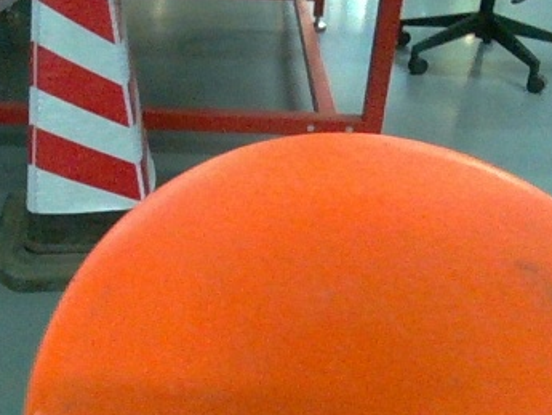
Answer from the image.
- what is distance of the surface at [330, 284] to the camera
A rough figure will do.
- Approx. 7 centimetres.
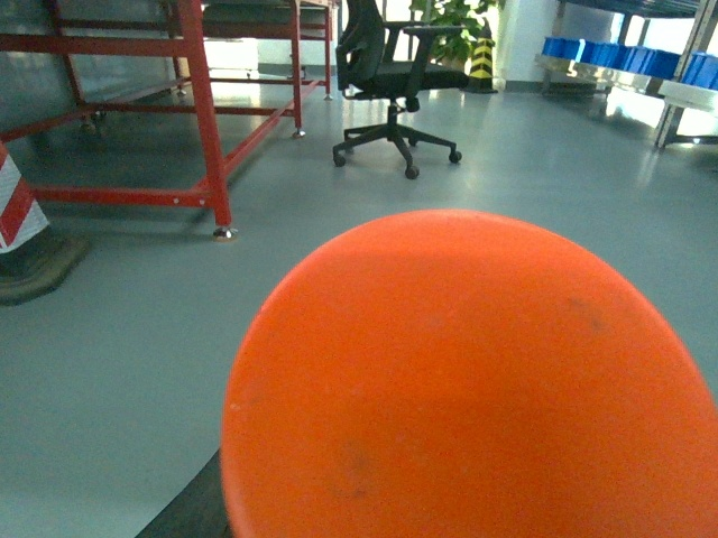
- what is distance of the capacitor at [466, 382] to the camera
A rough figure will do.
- Approx. 7 centimetres.
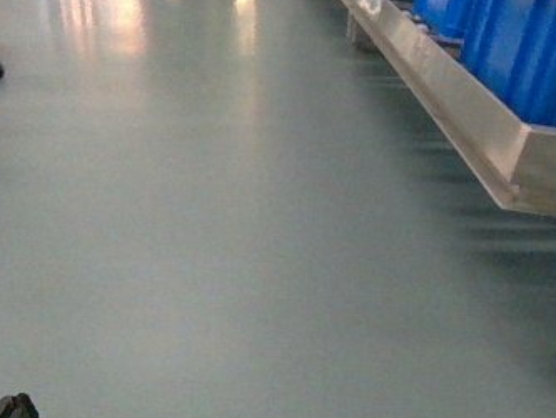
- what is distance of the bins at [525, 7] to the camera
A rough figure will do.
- Approx. 93 centimetres.
